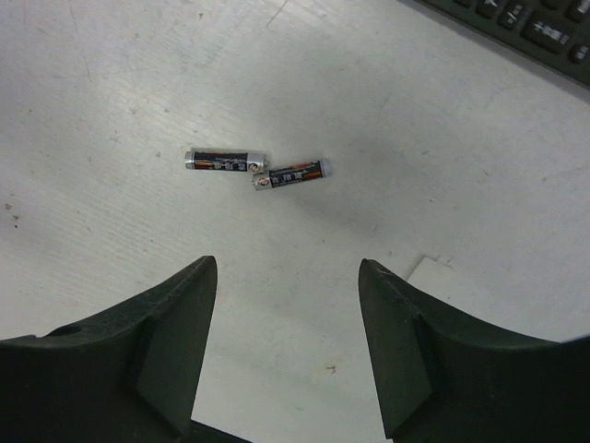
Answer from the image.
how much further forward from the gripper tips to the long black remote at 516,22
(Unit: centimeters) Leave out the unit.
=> 8.0
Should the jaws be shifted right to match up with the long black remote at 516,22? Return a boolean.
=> True
